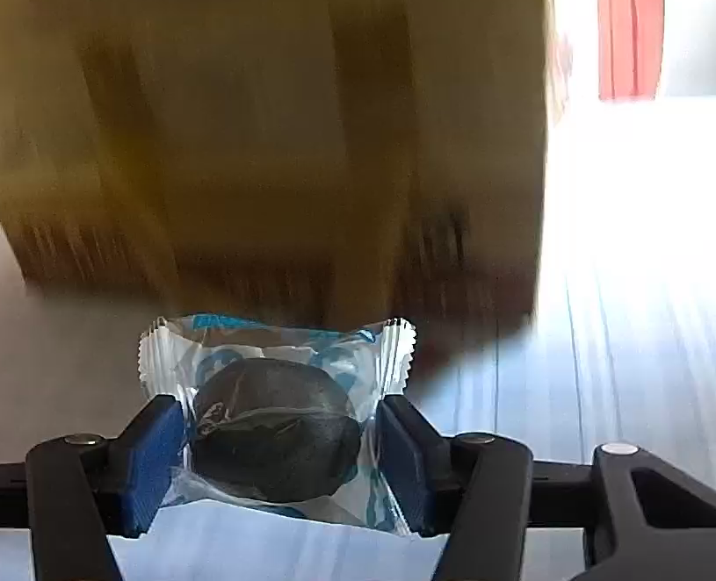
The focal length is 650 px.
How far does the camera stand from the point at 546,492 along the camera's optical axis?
0.295ft

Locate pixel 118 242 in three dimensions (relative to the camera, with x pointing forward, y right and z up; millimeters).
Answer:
(317, -121, 24)

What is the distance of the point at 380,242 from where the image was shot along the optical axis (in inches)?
10.07

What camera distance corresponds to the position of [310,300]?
309 millimetres

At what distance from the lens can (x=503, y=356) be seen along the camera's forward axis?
285 millimetres

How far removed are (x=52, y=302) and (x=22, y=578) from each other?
0.624ft

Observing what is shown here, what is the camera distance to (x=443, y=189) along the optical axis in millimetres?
255

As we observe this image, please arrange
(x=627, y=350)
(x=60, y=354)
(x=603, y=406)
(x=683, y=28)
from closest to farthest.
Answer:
(x=603, y=406)
(x=627, y=350)
(x=60, y=354)
(x=683, y=28)

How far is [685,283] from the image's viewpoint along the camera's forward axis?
30.3 centimetres

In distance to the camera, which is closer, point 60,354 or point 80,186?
point 80,186

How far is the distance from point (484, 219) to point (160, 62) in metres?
0.144

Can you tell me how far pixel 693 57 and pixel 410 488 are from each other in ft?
5.693

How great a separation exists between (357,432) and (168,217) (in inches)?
7.41

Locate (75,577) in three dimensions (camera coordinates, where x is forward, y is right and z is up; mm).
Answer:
(58, -28, -30)

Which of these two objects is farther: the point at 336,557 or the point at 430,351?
the point at 430,351

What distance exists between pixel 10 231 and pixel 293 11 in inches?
8.66

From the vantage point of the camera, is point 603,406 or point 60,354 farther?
point 60,354

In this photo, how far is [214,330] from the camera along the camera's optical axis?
0.501 ft

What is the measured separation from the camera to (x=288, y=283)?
0.997ft

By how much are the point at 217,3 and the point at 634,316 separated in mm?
228

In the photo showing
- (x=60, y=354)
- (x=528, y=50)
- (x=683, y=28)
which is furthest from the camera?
(x=683, y=28)

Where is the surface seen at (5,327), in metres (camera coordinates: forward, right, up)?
(0.342, -0.203, -0.024)

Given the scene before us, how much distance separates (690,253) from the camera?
32.1cm
